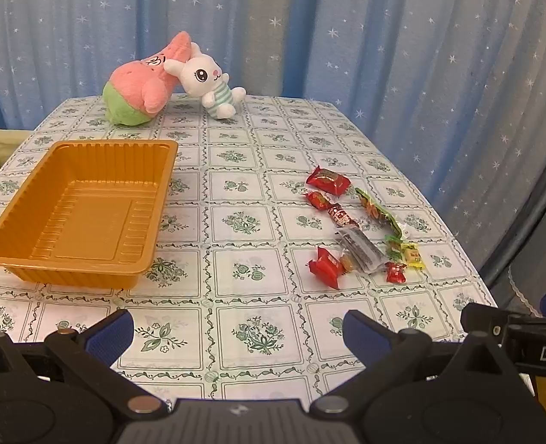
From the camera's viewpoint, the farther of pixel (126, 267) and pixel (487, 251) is pixel (487, 251).
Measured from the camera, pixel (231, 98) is 70.2 cm away.
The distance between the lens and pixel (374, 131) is 103.8 cm.
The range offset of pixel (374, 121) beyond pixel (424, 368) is 94.4 cm.
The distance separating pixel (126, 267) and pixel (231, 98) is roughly 54.0 cm.
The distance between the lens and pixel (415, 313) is 37.3 cm.
